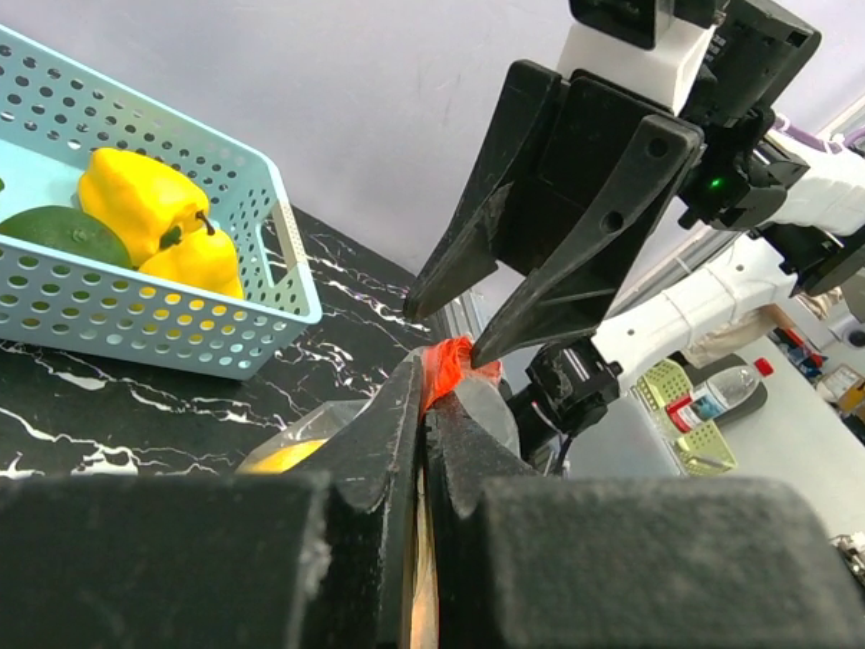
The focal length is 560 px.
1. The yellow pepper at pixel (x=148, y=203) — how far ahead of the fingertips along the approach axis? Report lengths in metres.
approximately 0.224 m
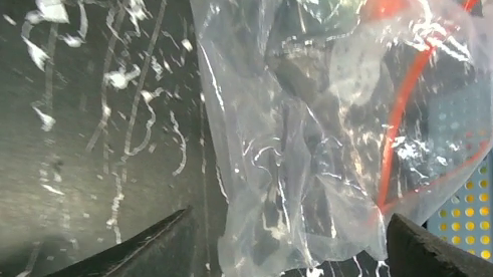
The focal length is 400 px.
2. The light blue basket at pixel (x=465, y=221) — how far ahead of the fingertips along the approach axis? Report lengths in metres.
approximately 0.148 m
